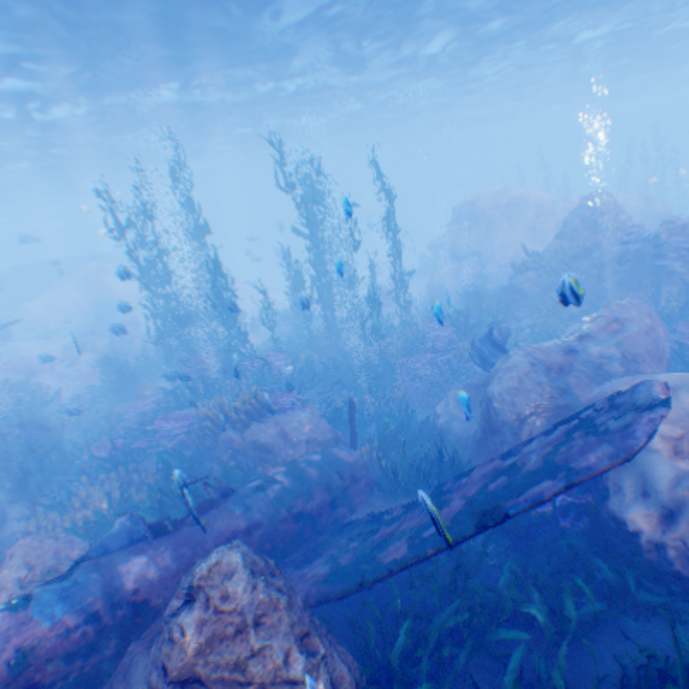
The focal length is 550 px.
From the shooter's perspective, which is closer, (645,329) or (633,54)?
(645,329)

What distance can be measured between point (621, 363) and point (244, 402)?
8380 millimetres

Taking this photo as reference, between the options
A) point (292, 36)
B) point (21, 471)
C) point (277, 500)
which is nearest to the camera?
point (277, 500)

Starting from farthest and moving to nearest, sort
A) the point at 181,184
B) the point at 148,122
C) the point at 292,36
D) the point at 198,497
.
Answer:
the point at 148,122, the point at 292,36, the point at 181,184, the point at 198,497

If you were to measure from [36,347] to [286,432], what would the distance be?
24770 mm

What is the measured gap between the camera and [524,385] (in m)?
10.2

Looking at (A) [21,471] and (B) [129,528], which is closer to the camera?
(B) [129,528]

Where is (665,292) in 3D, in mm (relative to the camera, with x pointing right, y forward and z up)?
(10027, 16153, 1590)

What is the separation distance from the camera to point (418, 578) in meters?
7.25

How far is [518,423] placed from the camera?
32.8ft

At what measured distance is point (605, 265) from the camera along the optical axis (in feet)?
58.3

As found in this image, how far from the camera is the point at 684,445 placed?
7.35 m

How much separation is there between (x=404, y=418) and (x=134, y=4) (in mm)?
15158

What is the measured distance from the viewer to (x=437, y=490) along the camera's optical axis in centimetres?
813

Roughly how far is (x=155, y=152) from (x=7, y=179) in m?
10.9

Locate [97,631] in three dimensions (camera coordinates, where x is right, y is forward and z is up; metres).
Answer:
(-2.70, 6.30, -3.20)

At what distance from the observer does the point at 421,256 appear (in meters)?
40.2

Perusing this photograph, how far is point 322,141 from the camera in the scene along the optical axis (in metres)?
51.1

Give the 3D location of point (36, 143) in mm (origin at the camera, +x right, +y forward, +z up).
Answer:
(-17199, 34099, 11315)

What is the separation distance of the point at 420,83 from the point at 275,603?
116 feet

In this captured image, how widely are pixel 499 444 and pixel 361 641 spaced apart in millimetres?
5102

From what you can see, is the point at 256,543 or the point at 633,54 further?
the point at 633,54

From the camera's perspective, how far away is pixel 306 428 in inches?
498
